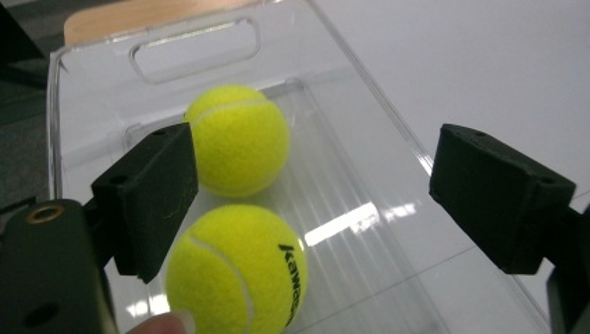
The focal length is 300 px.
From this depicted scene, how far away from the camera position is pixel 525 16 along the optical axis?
30.7 centimetres

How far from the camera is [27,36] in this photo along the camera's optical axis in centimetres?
101.9

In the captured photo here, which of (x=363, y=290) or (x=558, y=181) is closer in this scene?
(x=558, y=181)

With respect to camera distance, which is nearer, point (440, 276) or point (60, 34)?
point (440, 276)

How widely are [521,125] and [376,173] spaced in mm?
130

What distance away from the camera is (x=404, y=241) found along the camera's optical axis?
193 mm

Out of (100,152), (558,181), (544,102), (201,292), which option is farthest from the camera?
(544,102)

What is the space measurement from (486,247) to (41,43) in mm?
1832

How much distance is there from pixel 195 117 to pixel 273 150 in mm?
48

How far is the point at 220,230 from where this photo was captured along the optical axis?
0.420 ft

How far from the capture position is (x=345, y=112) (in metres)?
0.25

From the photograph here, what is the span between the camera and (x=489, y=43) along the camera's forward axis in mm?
286

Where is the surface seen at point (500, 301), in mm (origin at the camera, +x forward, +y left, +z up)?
(177, -121, -79)

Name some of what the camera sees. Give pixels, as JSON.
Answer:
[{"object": "clear plastic bin", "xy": [91, 70]}]

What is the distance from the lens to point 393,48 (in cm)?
28.4

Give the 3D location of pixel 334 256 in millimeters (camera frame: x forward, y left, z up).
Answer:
(187, -25, -55)

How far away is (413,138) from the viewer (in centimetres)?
23.2

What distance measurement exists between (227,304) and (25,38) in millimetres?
1358
